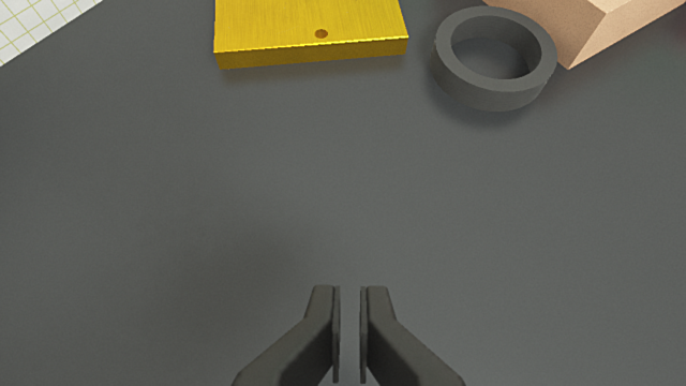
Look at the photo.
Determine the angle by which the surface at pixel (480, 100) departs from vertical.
0 degrees
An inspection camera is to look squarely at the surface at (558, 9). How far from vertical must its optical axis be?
90 degrees
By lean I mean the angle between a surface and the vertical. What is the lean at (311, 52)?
0 degrees
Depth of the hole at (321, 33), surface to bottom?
1 centimeter
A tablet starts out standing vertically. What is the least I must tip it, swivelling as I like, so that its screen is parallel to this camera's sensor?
62 degrees
